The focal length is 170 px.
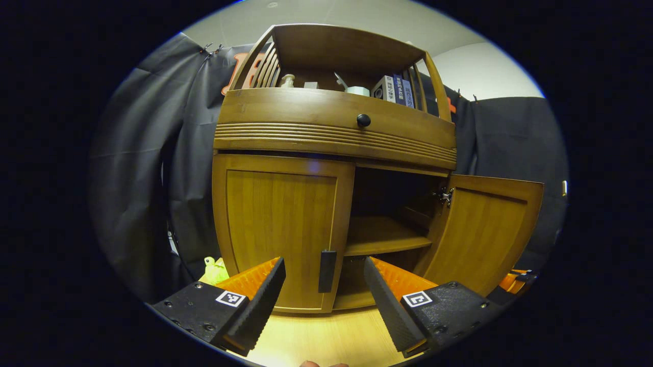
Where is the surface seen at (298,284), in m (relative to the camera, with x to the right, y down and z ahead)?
(-0.065, 0.270, 0.320)

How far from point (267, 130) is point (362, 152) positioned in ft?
0.580

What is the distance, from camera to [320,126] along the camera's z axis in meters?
0.271

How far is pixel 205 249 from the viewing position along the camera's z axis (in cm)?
58.5

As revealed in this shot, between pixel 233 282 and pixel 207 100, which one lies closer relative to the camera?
pixel 233 282

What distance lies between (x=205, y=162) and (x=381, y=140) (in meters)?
0.675

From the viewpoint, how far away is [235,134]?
25.0 centimetres

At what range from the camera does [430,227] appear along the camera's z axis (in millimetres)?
384

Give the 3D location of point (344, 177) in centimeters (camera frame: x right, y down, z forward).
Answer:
(3.4, -1.5, 29.4)

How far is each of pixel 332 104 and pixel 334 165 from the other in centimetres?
13.2

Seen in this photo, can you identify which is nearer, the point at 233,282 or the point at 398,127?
the point at 233,282

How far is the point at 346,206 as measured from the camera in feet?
0.991

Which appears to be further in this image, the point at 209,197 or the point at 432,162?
the point at 209,197

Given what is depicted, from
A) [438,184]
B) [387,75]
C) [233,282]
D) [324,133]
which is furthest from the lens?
[387,75]

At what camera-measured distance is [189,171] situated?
1.678ft

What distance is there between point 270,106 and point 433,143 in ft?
1.174

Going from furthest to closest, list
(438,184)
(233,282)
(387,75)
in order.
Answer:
1. (387,75)
2. (438,184)
3. (233,282)

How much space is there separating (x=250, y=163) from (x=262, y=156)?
0.027m

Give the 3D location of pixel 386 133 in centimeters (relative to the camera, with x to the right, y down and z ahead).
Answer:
(12.0, -11.3, 28.9)

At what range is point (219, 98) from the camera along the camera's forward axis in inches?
21.58

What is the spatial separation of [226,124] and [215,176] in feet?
0.373

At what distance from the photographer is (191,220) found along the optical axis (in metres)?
0.527

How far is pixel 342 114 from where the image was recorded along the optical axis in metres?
0.274
